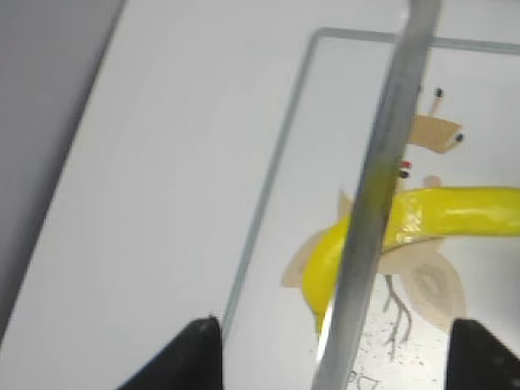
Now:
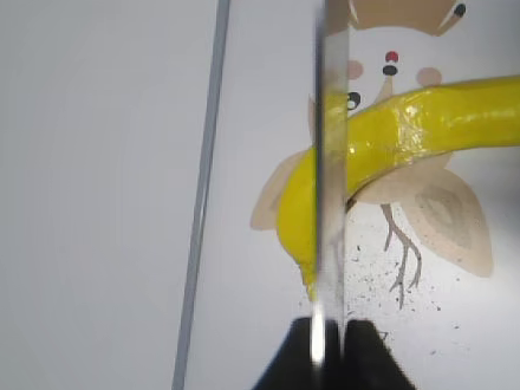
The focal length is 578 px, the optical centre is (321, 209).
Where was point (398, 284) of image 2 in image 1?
[391, 340]
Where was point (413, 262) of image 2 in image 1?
[404, 324]
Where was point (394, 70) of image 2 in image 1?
[406, 174]
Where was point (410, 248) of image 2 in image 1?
[404, 312]
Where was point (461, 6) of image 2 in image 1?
[460, 135]
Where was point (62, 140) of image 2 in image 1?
[144, 200]
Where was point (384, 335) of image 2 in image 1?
[375, 382]
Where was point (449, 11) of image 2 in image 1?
[451, 137]
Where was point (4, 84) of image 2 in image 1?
[108, 154]
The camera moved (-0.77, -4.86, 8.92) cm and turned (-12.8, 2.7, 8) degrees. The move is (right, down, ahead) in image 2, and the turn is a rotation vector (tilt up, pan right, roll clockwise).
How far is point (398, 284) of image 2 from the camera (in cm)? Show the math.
Match in image 1: (391, 340)
Lens distortion: small
With the camera's turn undone = (391, 340) rotated by (12.8, -2.7, -8) degrees = (370, 200)
Disparity in y = 200 - 284 = -84 px
Pixels from centre = 200 - 209 = -9 px
Depth = (focal length · move down - pixels from centre · move ahead) / disparity = (578 · (-4.86) - (-9) · 8.92) / (-84) = (-2809.08 - (-80.28)) / (-84) = -2728.8 / (-84) = 32.5 cm
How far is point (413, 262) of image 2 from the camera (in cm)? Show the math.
Match in image 1: (404, 324)
Lens distortion: small
With the camera's turn undone = (404, 324) rotated by (12.8, -2.7, -8) degrees = (381, 183)
Disparity in y = 183 - 262 = -79 px
Pixels from centre = 183 - 209 = -26 px
Depth = (focal length · move down - pixels from centre · move ahead) / disparity = (578 · (-4.86) - (-26) · 8.92) / (-79) = (-2809.08 - (-231.92)) / (-79) = -2577.16 / (-79) = 32.6 cm
